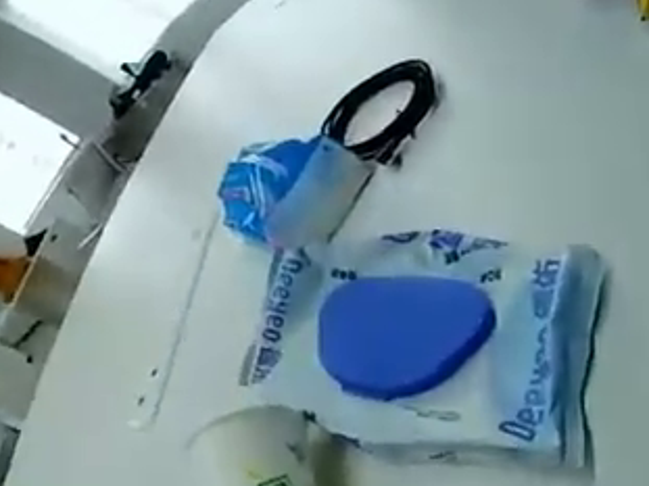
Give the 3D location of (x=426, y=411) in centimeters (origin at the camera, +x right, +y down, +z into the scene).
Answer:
(5.1, 7.5, 19.5)

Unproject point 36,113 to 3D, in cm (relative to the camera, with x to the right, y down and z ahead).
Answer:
(-216.7, -119.6, 293.5)

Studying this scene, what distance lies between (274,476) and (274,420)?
0.099ft

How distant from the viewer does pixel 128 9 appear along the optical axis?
2293mm

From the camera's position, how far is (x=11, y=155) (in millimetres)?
3313

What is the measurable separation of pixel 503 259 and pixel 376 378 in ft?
0.304

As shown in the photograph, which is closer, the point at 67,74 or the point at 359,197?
the point at 359,197

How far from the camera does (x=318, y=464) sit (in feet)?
0.764

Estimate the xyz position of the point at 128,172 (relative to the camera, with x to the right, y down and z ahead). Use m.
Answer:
(-1.197, -0.496, 2.606)

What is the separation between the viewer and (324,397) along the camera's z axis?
0.763 ft

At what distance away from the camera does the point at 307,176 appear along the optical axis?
0.346 meters

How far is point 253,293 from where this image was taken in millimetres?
389

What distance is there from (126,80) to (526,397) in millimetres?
2909

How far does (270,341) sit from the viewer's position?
0.963 ft

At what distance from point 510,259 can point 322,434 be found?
5.81 inches

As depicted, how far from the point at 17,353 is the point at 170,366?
3.140 metres

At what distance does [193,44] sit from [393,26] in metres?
2.265

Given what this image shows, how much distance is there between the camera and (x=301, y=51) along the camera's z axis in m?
0.727

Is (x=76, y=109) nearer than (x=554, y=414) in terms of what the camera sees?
No

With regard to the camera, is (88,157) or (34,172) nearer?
(88,157)

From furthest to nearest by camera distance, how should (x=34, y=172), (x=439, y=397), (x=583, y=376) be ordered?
1. (x=34, y=172)
2. (x=439, y=397)
3. (x=583, y=376)

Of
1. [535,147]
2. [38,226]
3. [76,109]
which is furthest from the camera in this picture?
[38,226]

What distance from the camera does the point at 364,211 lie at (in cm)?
35.0
